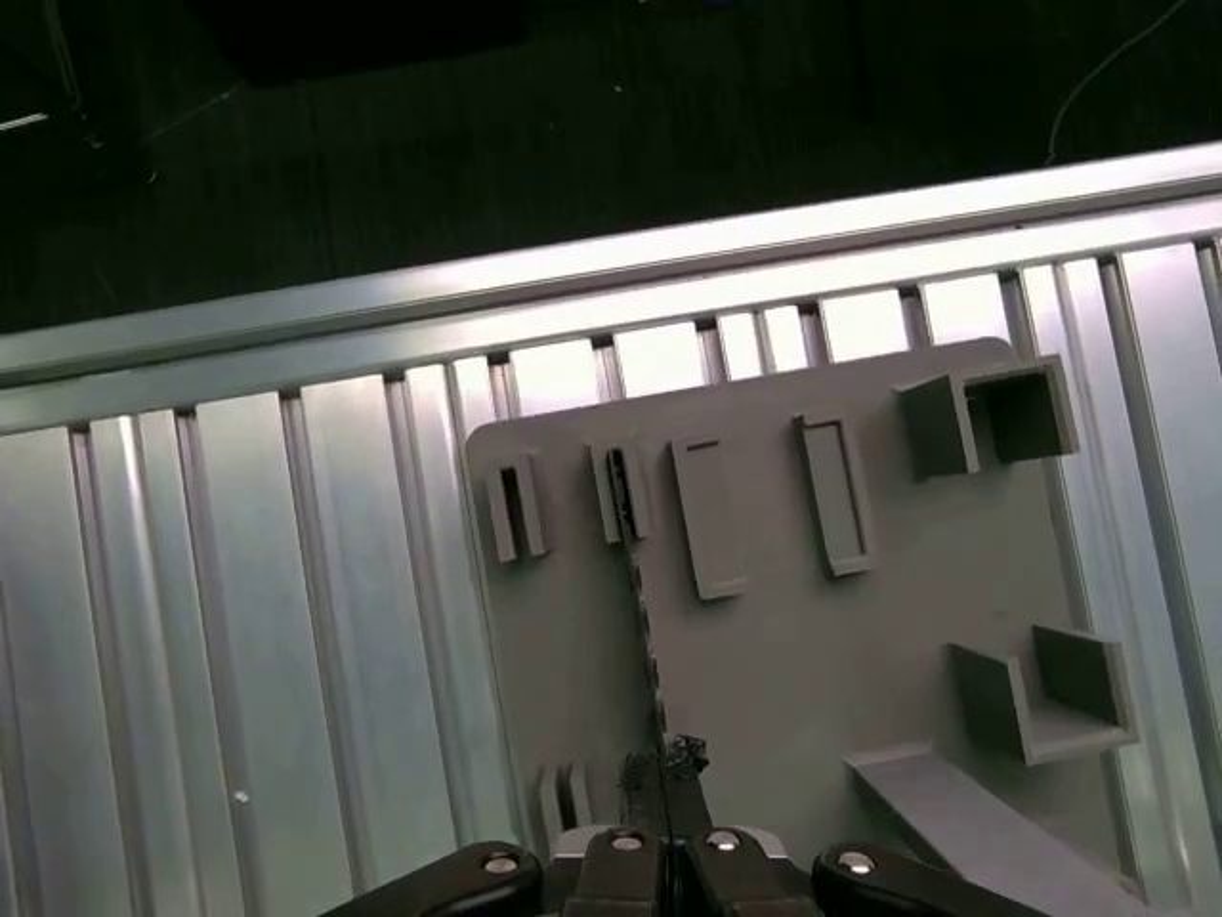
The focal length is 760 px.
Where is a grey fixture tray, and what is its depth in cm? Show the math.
Position in the image: (842, 520)
Opposite edges: (501, 694), (1068, 599)
Size in pixels = √((1068 − 501)² + (694 − 599)²) = 575 px
Actual size ≈ 21.1 cm
Distance = focal length × actual size ÷ size in pixels = 760 × 21.1 ÷ 575 = 27.9 cm
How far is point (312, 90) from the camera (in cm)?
111.0
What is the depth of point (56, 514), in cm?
27.6
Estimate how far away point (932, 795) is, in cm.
23.3
